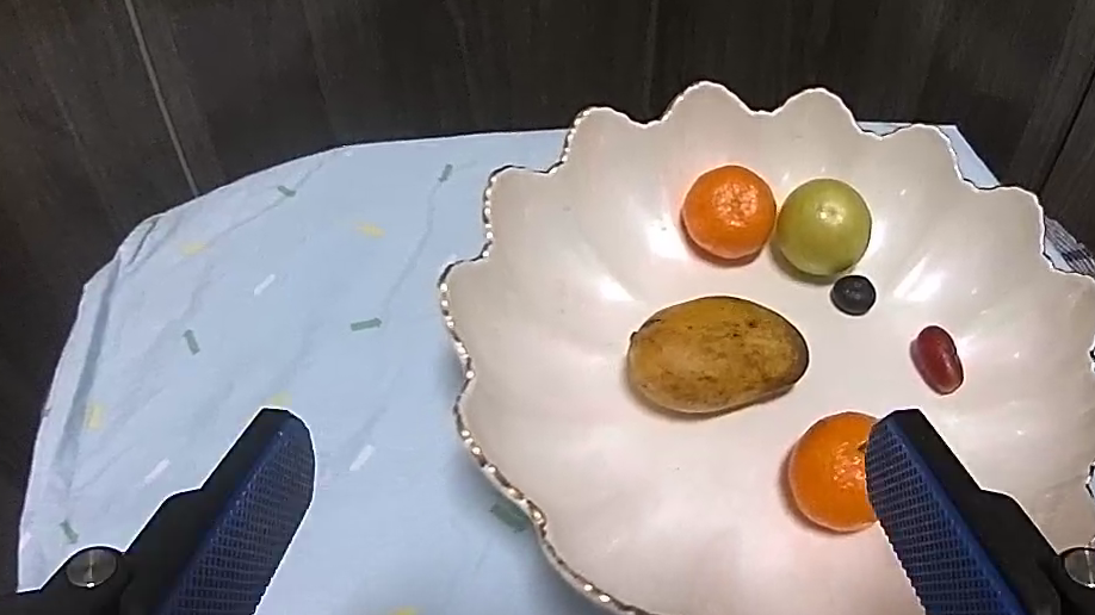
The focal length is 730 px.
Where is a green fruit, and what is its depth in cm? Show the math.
Location: (826, 218)
Opposite edges: (811, 275), (835, 180)
Size in the image = sqrt((835 - 811)**2 + (275 - 180)**2) = 98 px
Actual size ~ 4.8 cm
Depth = focal length * actual size / size in the image = 730 * 4.8 / 98 = 35.8 cm
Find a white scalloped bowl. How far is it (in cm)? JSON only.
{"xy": [667, 520], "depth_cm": 26.7}
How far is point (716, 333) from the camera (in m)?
0.29
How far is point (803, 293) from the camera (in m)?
0.35
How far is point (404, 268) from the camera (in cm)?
36.6
